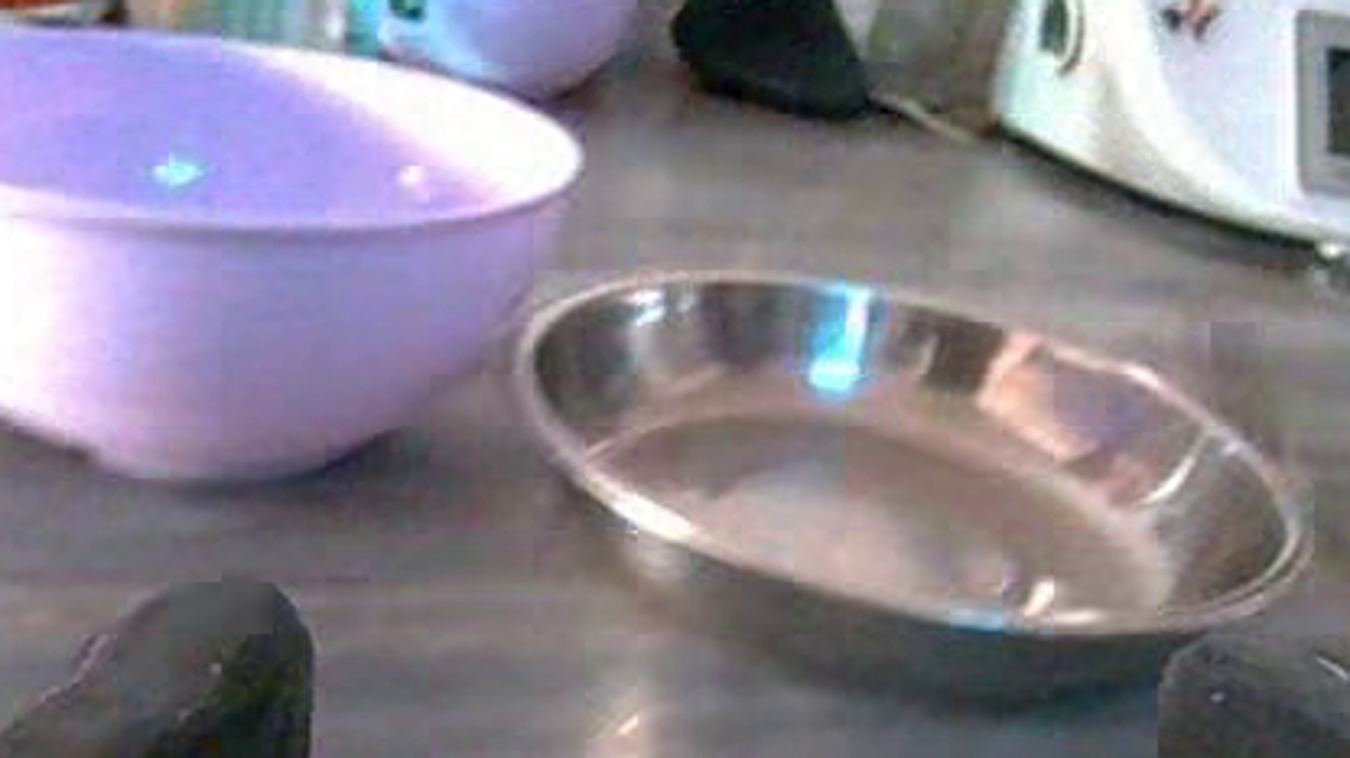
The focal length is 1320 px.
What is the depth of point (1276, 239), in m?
0.575
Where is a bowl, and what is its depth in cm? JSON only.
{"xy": [167, 229], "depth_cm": 18.5}
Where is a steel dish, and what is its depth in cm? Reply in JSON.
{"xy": [915, 470], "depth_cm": 29.4}
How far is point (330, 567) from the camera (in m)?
0.234
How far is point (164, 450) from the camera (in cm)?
21.6
